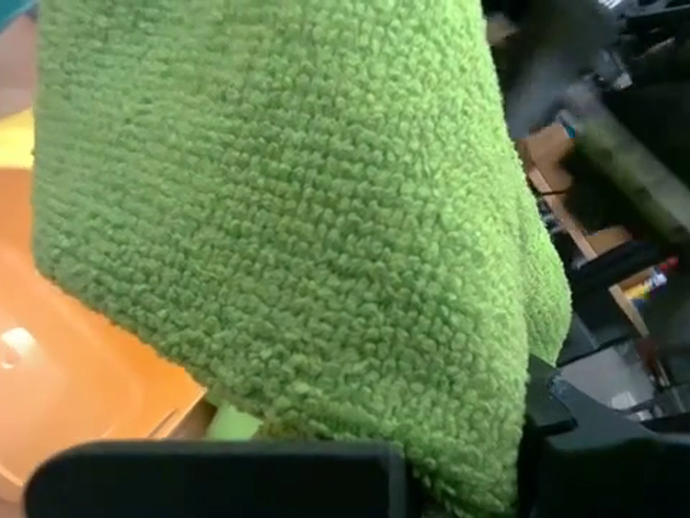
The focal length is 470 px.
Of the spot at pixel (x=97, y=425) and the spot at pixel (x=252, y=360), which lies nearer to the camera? The spot at pixel (x=252, y=360)
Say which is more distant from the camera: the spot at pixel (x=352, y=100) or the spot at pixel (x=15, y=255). The spot at pixel (x=15, y=255)
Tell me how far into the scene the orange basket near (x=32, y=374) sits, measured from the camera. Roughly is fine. 35 centimetres
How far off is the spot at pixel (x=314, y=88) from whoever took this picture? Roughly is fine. 7 centimetres
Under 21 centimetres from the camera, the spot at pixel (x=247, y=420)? Nope
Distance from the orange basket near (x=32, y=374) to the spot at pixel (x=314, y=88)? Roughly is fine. 37 centimetres
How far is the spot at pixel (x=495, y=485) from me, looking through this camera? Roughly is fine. 6 centimetres
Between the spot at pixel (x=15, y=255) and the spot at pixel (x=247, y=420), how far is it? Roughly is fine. 23 centimetres
